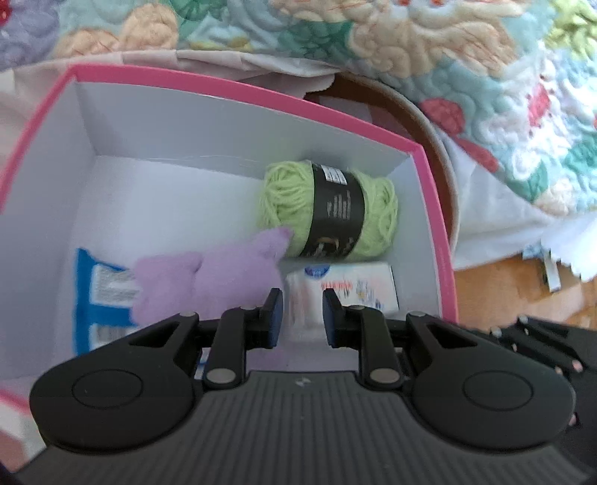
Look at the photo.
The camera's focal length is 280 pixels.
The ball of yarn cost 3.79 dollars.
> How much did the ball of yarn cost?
3.79 dollars
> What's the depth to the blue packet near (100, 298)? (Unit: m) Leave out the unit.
0.149
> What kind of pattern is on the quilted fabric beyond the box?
A colourful, pastel printed pattern
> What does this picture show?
A black gripper is held over a white box with pink edges containing green yarn, a purple plush, a blue and white packet and a small white package, with a colourful quilted fabric behind it.
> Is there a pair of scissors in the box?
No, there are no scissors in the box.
